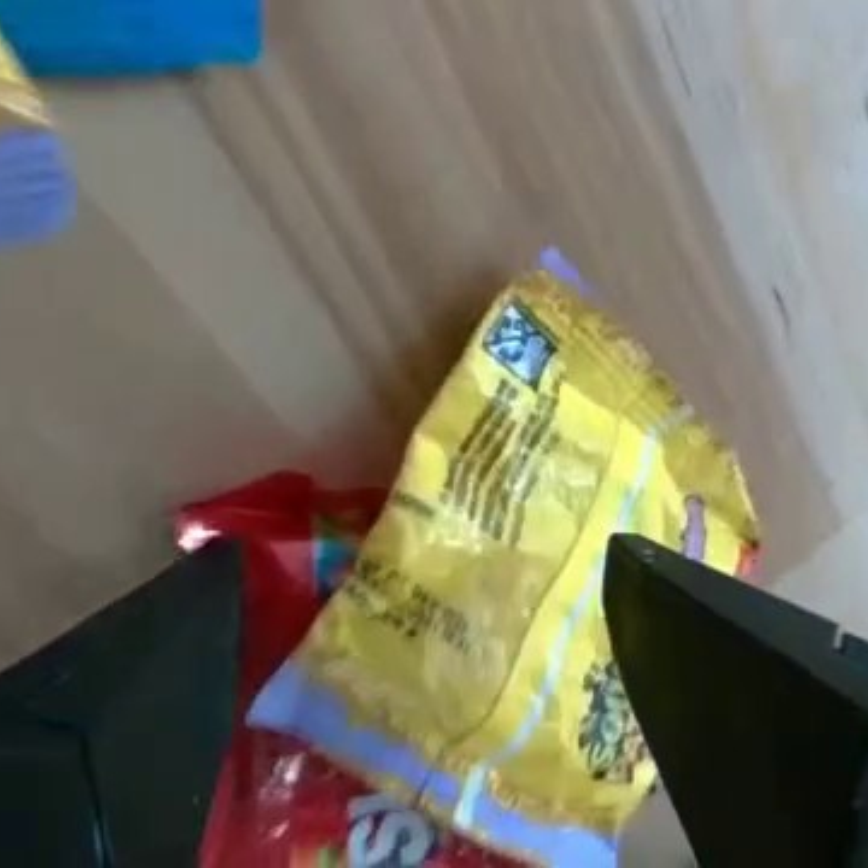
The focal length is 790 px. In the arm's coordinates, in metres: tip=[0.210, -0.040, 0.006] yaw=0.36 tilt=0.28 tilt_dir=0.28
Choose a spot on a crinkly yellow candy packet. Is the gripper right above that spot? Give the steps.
Crinkly yellow candy packet: at (553, 567)
Where the gripper would land: (438, 567)
Gap right in the image ≈ 0.018 m
Gap up in the image ≈ -0.004 m
Image right, in the arm's axes = (cos(yaw), sin(yaw)) = (cos(0.36), sin(0.36)) = (0.936, 0.352)
Image up, in the arm's axes = (-sin(yaw), cos(yaw)) = (-0.352, 0.936)
Move = gap right · image right + gap up · image up = 0.018 · (0.936, 0.352) + (-0.004) · (-0.352, 0.936) = (0.018, 0.003) m
New position = tip + move = (0.210, -0.040) + (0.018, 0.003) = (0.228, -0.037) m
Distance to move = √(0.018² + 0.003²) = 0.018 m
Lined up (within 0.02 m)? 0.018 < 0.02, so yes
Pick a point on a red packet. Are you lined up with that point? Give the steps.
Red packet: at (278, 796)
Where the gripper would land: (438, 567)
Gap right in the image ≈ -0.024 m
Gap up in the image ≈ -0.036 m
Image right, in the arm's axes = (cos(yaw), sin(yaw)) = (cos(0.36), sin(0.36)) = (0.936, 0.352)
Image up, in the arm's axes = (-sin(yaw), cos(yaw)) = (-0.352, 0.936)
Move = gap right · image right + gap up · image up = -0.024 · (0.936, 0.352) + (-0.036) · (-0.352, 0.936) = (-0.010, -0.042) m
New position = tip + move = (0.210, -0.040) + (-0.010, -0.042) = (0.200, -0.082) m
Distance to move = √((-0.010)² + (-0.042)²) = 0.043 m
Lined up (within 0.02 m)? 0.043 ≥ 0.02, so no
